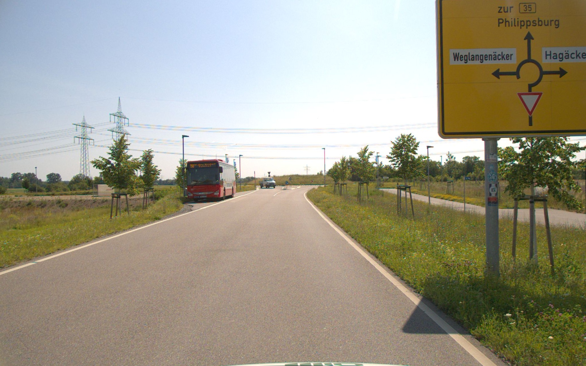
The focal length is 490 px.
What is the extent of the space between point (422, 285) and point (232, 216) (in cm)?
1471

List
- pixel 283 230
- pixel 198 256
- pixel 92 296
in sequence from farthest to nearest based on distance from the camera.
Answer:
pixel 283 230 > pixel 198 256 > pixel 92 296

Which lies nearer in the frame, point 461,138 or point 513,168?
point 461,138

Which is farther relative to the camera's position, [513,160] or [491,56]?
[513,160]

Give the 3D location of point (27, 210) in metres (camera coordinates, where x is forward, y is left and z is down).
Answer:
(62.09, 34.09, 3.66)

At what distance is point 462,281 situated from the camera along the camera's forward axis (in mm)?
6609

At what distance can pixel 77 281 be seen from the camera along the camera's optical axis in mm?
7343

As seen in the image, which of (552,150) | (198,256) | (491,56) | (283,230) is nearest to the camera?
(491,56)

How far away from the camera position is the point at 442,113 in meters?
8.72

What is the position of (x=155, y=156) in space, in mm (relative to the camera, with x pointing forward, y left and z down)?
(37642, 10898, -1706)

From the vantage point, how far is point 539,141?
35.6ft

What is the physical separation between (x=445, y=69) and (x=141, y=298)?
6143 mm

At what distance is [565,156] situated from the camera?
1055cm

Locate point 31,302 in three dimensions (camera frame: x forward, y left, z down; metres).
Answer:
(6.13, 3.31, 1.45)

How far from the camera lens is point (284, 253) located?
10348 mm

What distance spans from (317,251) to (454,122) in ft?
13.2

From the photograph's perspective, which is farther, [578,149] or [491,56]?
[578,149]

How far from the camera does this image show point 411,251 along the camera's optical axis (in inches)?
360

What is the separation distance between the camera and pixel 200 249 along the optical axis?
11000 millimetres

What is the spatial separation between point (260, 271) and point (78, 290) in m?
2.73

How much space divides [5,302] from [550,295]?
6.79 meters

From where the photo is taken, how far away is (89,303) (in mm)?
6088

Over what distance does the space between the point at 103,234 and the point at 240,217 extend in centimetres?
663
